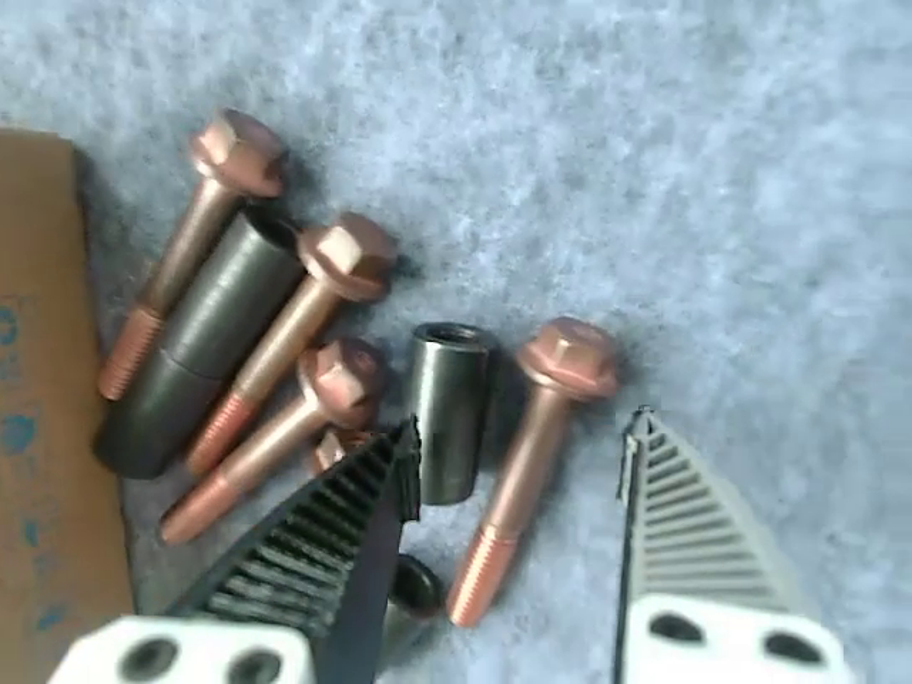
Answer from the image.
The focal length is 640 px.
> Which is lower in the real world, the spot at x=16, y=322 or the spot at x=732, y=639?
The spot at x=16, y=322.
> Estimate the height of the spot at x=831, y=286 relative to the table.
0.0 centimeters.
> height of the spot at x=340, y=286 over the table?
1.5 centimeters.
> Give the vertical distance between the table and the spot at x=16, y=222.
1.9 centimeters.
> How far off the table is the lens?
12.8 centimeters.
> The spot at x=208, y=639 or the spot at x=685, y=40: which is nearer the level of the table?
The spot at x=685, y=40.
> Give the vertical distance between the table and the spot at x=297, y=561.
5.4 centimeters.
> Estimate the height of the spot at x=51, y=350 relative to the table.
1.6 centimeters.
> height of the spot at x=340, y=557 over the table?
5.1 centimeters.
